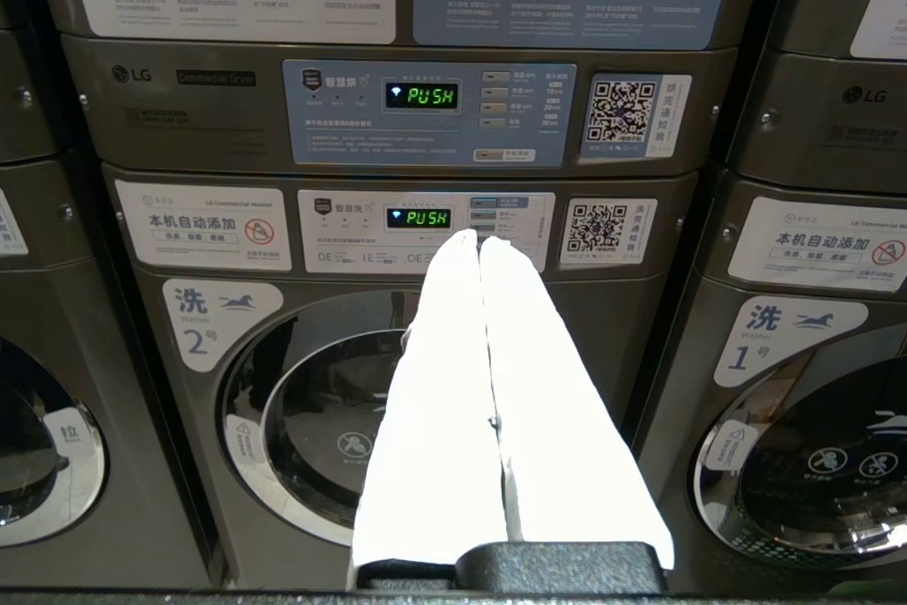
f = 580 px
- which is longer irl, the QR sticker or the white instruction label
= white instruction label
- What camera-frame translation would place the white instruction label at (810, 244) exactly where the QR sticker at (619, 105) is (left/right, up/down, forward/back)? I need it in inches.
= left 9.4, up 5.3, back 2.6
